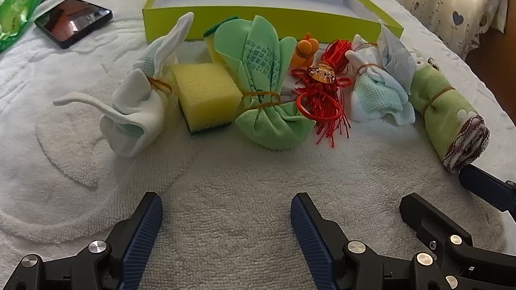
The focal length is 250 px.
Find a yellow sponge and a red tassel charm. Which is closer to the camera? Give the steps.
Yellow sponge: pixel (209, 94), depth ≈ 13.3 cm
Red tassel charm: pixel (319, 102), depth ≈ 15.7 cm
Compare the depths: 13.3 < 15.7
Closer to the camera: yellow sponge
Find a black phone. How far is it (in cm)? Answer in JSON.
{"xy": [72, 20], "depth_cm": 25.4}
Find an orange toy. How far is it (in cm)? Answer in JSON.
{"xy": [308, 45], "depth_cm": 16.6}
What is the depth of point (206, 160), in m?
0.139
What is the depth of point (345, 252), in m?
0.070
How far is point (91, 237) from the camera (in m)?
0.106
